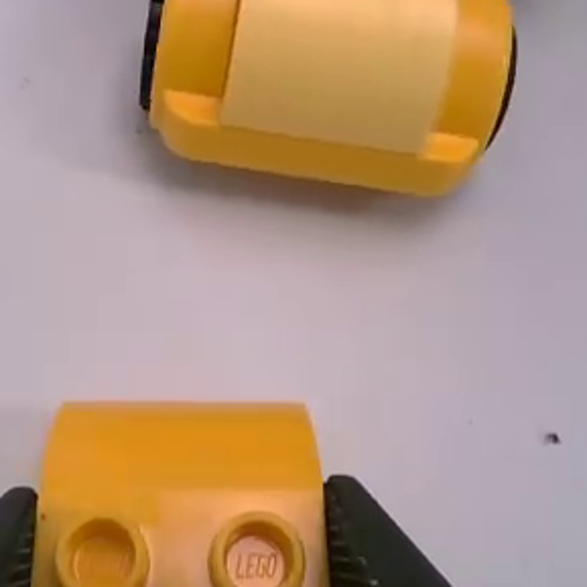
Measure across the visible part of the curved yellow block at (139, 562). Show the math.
Physical size: about 3.0 cm
Opposite edges: (35, 562), (325, 562)
Size in pixels = 325 - 35 = 290 px
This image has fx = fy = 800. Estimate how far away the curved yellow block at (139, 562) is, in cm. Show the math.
Distance from the camera = focal length * physical size / size in pixels = 800 * 3.0 / 290 = 8.3 cm
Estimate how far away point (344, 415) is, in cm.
11.9
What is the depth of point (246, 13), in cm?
11.7
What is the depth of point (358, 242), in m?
0.137
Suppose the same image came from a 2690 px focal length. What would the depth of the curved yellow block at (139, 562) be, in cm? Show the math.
Distance from the camera = focal length * physical size / size in pixels = 2690 * 3.0 / 290 = 27.8 cm
